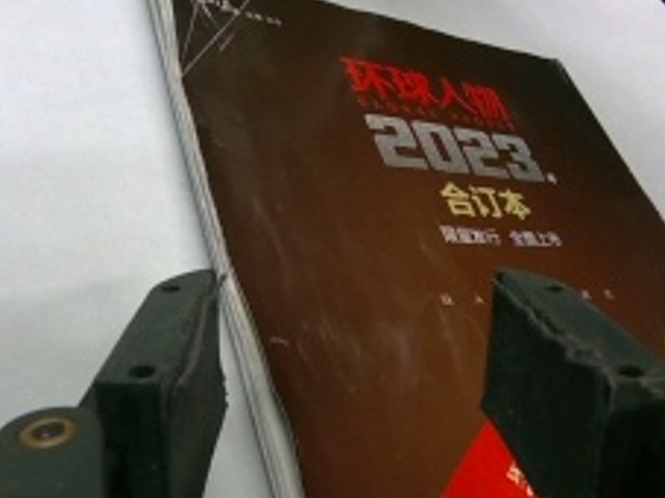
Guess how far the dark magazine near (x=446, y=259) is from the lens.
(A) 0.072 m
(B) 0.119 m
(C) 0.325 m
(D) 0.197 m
D
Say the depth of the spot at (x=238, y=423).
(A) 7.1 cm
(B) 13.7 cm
B
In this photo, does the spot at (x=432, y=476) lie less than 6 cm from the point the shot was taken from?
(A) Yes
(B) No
B
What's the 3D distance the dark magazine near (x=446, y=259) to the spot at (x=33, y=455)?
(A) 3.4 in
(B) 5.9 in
B
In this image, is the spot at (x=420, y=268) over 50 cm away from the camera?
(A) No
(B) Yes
A
